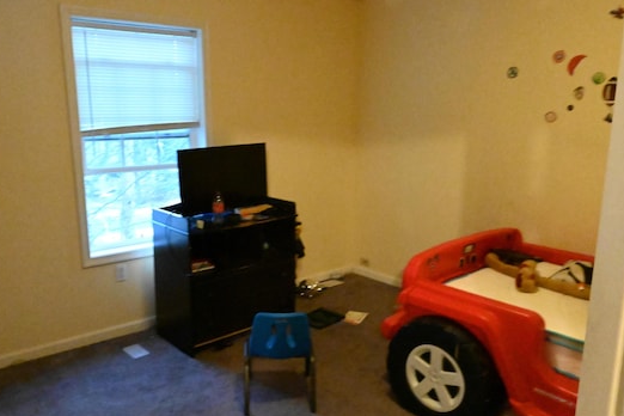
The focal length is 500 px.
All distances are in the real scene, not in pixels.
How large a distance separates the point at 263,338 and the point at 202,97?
1.83 meters

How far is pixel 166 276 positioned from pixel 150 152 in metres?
0.89

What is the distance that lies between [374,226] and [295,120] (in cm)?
117

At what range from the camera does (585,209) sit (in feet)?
10.2

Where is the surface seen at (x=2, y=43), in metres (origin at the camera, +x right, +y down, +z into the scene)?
(-1.68, -0.89, 2.66)

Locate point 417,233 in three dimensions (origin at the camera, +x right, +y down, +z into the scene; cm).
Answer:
(85, 21, 410)

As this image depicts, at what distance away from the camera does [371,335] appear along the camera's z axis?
3355 millimetres

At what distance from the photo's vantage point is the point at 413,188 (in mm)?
4078

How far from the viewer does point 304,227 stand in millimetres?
4261

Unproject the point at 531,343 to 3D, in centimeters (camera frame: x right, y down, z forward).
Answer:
(90, 56, 209)

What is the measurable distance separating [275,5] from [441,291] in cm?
251

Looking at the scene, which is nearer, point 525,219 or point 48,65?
point 48,65

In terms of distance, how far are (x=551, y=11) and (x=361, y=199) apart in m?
2.04

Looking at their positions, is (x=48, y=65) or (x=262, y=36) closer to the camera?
(x=48, y=65)

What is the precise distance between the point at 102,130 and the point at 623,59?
9.65 ft

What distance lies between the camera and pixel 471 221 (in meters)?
3.74

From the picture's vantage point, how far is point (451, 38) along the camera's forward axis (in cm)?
368

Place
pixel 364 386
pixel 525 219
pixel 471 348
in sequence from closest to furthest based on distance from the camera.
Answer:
pixel 471 348
pixel 364 386
pixel 525 219

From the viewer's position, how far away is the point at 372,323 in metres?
3.55

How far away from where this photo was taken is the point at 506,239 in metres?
3.24

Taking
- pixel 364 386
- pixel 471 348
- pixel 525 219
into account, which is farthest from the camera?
pixel 525 219

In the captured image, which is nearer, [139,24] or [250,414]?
[250,414]

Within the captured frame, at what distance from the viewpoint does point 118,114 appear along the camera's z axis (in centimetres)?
318
